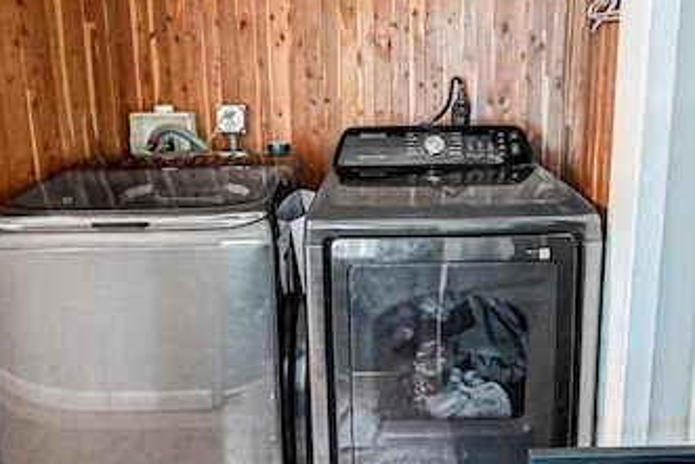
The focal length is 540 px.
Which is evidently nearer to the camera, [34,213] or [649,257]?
[649,257]

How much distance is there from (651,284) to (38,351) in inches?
56.0

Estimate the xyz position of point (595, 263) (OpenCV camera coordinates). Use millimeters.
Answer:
(593, 69, 1260)

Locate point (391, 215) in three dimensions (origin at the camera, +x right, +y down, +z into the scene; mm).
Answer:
(113, -48, 1309)

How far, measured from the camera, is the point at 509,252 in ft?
4.19

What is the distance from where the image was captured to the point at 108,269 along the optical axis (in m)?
1.34

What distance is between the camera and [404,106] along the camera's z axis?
1.97 meters

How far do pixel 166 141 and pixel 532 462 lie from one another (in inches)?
63.1

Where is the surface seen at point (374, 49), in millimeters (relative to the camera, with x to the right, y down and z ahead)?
(107, -677, 1918)

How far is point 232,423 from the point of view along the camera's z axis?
143 cm

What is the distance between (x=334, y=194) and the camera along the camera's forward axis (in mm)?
1504

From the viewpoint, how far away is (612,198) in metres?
1.24

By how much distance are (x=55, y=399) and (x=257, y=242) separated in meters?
0.62

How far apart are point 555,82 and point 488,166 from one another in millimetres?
466

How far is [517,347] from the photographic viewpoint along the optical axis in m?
1.37

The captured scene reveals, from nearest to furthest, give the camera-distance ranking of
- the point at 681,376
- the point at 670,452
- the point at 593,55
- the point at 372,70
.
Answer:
the point at 670,452 < the point at 681,376 < the point at 593,55 < the point at 372,70

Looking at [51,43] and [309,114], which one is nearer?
[51,43]

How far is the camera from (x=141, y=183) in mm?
1610

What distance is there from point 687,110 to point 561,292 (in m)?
0.50

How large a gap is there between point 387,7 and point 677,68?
1100 mm

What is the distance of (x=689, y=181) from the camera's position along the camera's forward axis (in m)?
1.11

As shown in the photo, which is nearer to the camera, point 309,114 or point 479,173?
point 479,173

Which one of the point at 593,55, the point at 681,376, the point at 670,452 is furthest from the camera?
the point at 593,55
